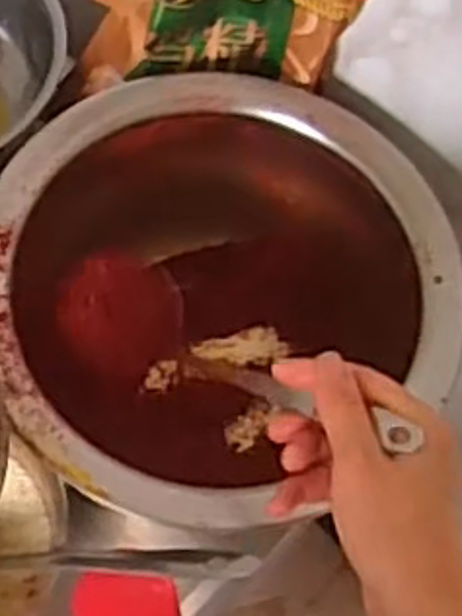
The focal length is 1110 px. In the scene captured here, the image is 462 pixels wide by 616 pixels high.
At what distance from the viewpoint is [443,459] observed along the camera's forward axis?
0.477 m

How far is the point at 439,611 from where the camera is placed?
457 millimetres

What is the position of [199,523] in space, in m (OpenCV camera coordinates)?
(-0.018, 0.117, 0.638)

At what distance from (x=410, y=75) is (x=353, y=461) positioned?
0.314m

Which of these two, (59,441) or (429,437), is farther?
(59,441)

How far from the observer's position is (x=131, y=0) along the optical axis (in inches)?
24.11

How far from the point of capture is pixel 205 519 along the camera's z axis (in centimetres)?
63.8

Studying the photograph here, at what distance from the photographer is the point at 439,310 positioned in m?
0.684

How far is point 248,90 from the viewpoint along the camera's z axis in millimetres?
734

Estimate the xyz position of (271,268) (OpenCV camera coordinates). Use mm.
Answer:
(29, -30, 813)

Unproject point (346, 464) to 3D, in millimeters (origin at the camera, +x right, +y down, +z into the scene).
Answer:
(47, 64, 482)

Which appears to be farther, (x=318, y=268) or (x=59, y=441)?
(x=318, y=268)

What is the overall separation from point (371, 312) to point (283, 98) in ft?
0.534

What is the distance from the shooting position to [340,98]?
76.3 centimetres

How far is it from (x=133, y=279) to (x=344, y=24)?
0.701 ft

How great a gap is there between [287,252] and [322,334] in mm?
63

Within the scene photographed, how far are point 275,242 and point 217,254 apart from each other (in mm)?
47

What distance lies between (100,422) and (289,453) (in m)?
0.311

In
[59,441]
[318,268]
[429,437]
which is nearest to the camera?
[429,437]

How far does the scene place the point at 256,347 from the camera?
818 millimetres

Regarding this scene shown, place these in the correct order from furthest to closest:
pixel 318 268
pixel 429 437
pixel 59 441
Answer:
pixel 318 268 → pixel 59 441 → pixel 429 437

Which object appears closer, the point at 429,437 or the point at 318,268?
the point at 429,437

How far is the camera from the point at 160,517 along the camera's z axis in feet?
2.087
